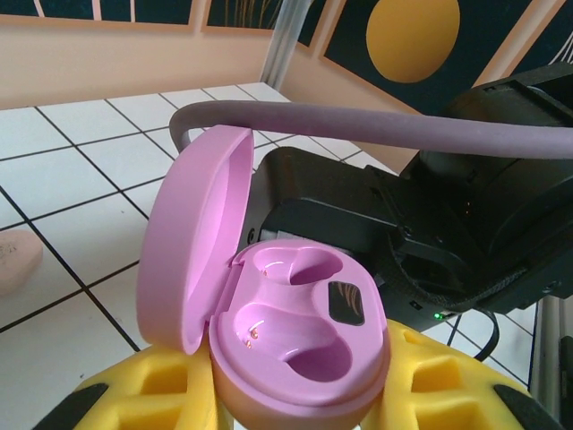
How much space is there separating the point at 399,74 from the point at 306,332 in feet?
2.454

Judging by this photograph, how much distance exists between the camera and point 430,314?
0.544ft

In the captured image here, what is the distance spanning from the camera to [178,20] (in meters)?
0.586

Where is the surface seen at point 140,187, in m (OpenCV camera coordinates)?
(-0.179, -0.036, 0.437)

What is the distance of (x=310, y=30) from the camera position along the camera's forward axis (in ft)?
2.588

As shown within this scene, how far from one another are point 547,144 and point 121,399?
0.364 feet

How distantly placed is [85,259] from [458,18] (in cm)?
70.2

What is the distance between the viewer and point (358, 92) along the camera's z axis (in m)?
0.778

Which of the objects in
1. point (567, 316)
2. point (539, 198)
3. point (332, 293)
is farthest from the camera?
point (567, 316)

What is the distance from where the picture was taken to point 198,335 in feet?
0.240

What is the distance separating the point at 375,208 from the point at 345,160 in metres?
0.566

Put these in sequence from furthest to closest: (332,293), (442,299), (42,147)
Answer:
(42,147) → (442,299) → (332,293)

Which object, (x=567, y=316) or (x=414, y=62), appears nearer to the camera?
(x=567, y=316)

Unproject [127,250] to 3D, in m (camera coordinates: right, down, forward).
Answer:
(-0.162, 0.034, 0.363)

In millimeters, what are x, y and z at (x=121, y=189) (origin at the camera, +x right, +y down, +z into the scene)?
(-196, -33, 423)

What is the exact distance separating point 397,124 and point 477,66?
683mm

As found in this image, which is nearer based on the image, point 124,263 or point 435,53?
point 124,263

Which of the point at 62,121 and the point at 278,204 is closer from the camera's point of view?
the point at 278,204

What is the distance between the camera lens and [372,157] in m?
0.802

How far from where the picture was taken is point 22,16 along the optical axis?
42.0 centimetres

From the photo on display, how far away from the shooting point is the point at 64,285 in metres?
0.313

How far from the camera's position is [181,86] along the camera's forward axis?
67.8 centimetres

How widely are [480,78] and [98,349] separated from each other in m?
0.718
